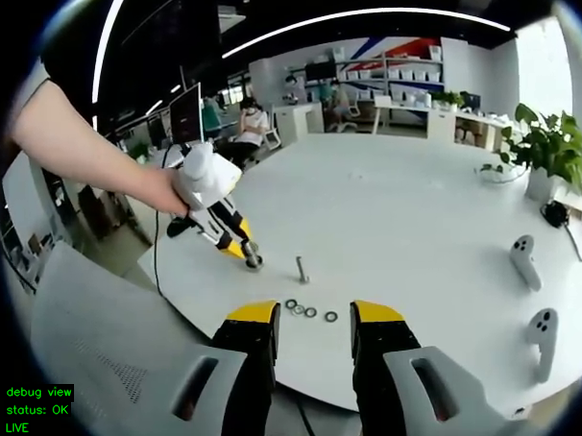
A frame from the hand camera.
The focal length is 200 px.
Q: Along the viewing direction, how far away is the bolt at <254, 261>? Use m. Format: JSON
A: {"result_m": 0.4}
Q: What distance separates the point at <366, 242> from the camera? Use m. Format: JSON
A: {"result_m": 0.4}
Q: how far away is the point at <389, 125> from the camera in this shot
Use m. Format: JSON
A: {"result_m": 4.3}
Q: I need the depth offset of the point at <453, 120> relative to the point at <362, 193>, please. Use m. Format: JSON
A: {"result_m": 1.3}
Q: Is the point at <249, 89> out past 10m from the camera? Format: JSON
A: {"result": false}
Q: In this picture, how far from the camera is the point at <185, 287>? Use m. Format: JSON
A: {"result_m": 0.4}
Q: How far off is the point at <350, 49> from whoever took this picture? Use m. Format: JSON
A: {"result_m": 4.1}
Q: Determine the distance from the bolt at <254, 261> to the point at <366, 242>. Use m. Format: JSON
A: {"result_m": 0.2}
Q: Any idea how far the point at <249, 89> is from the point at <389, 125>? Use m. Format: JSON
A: {"result_m": 4.2}
